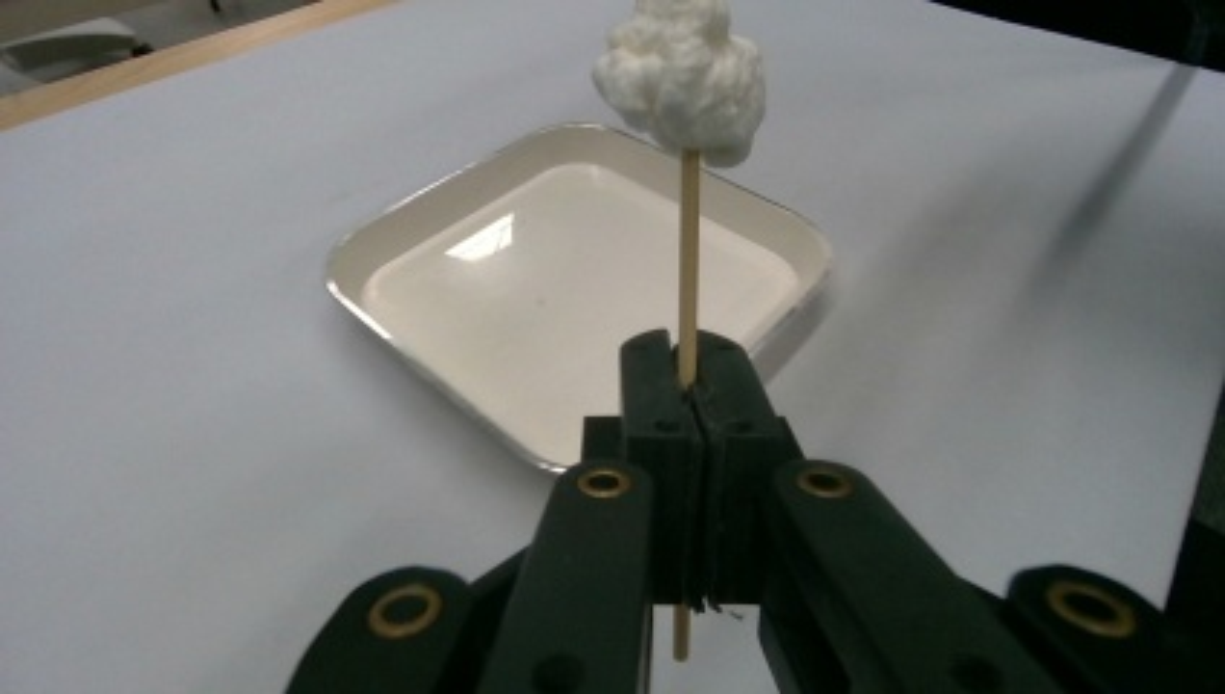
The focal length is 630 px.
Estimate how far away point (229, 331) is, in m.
0.230
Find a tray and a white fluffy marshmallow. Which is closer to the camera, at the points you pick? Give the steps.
Tray: at (507, 273), depth ≈ 25.0 cm
White fluffy marshmallow: at (677, 76), depth ≈ 8.6 cm
Comparison: 8.6 < 25.0
Closer to the camera: white fluffy marshmallow
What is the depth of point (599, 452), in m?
0.085
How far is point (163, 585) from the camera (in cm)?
16.8
